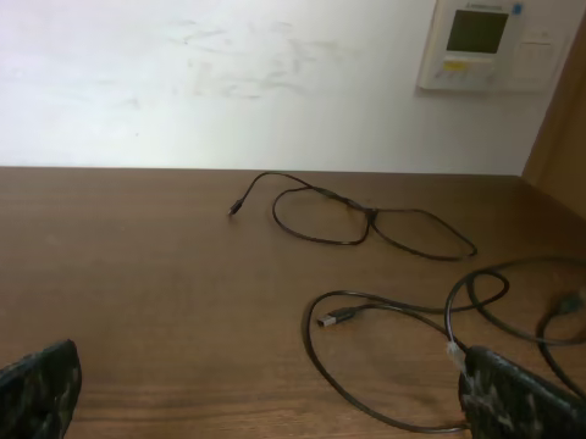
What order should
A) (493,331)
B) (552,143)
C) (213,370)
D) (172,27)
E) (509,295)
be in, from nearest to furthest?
(213,370) < (493,331) < (509,295) < (172,27) < (552,143)

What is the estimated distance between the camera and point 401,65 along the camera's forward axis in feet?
1.926

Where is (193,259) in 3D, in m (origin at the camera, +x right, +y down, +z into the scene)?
(-0.104, 0.041, 0.409)

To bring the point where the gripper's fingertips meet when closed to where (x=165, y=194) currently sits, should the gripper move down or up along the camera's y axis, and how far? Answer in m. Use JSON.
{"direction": "up", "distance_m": 0.069}

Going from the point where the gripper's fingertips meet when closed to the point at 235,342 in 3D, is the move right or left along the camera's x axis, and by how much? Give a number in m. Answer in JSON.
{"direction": "left", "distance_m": 0.042}

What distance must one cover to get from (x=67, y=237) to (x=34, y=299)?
0.330 ft

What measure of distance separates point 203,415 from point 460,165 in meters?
0.598

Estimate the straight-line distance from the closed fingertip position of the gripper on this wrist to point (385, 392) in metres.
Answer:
0.232

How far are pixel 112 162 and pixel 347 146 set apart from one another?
0.364 meters

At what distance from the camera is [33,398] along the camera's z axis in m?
0.074

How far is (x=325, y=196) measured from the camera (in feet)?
1.866

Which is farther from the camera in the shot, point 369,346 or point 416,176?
point 416,176

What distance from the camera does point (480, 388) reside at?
0.289 ft

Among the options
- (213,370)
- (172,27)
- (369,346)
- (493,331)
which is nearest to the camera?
(213,370)

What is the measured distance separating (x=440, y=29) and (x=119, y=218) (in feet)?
1.640

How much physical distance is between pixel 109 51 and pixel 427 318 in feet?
1.655

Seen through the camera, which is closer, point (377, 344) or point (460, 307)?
point (377, 344)

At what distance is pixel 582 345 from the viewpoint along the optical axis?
36.0cm

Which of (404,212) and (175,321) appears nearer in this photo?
(175,321)

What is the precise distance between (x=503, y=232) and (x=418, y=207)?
0.111 metres

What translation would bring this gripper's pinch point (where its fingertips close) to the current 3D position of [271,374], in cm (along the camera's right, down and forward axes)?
(-1.1, 8.2, 20.1)

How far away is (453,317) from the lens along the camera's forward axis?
37.3cm

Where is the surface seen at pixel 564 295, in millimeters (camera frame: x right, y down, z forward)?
(282, 79, 423)

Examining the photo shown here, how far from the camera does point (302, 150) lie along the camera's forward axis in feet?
2.061

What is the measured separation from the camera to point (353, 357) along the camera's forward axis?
1.045 feet

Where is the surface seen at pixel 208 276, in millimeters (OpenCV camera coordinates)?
(-84, 56, 388)

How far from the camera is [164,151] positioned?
59.1cm
